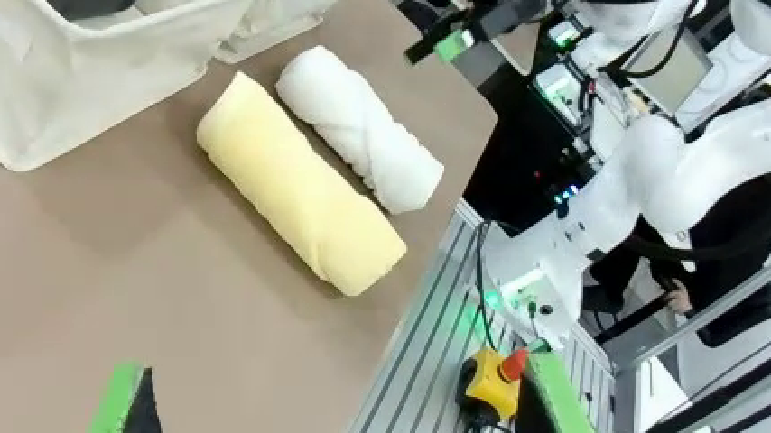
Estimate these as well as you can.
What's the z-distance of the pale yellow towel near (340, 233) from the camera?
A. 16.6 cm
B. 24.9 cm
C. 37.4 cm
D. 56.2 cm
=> D
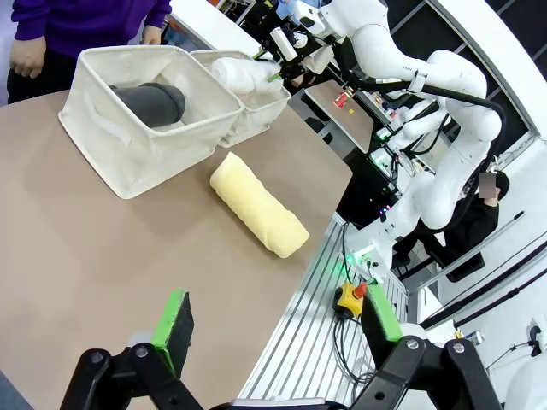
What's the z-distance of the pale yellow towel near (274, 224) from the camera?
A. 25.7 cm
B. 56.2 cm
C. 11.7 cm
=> B
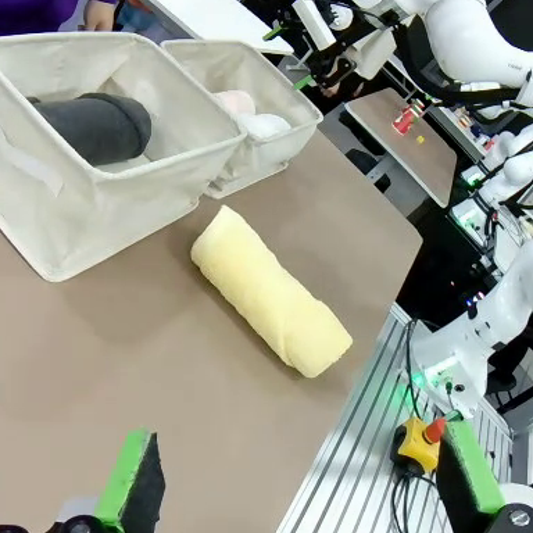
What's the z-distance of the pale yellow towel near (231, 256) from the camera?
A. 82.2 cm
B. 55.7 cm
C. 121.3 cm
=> B
